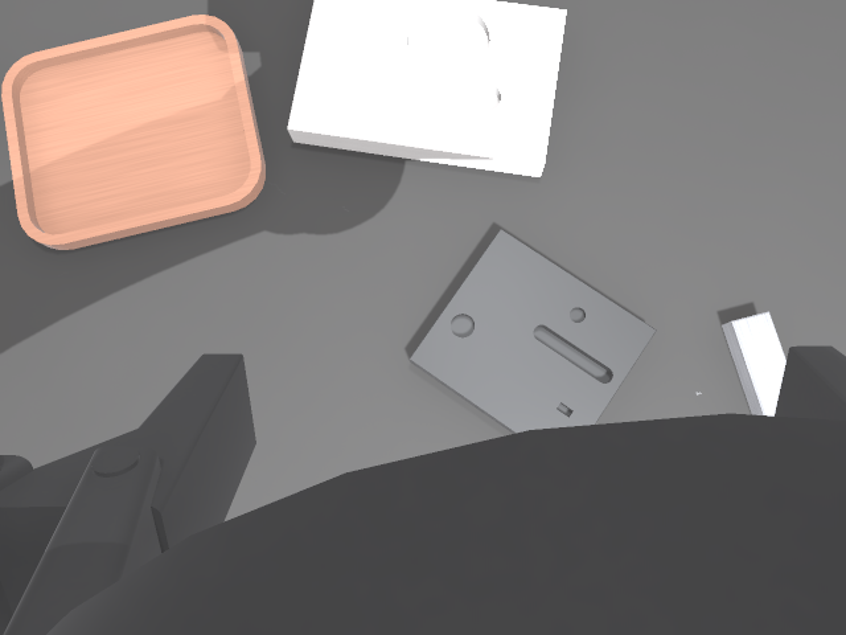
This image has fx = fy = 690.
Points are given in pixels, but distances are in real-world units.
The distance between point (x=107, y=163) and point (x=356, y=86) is 15.4 centimeters.
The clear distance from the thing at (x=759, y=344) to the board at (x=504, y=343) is 4.0 centimeters.
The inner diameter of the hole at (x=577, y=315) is 0.9 centimeters.
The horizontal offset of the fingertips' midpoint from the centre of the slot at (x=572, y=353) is 6.9 centimeters.
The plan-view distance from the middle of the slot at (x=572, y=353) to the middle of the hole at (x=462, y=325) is 6.1 centimeters.
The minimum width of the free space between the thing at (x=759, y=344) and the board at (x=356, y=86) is 13.1 centimeters.
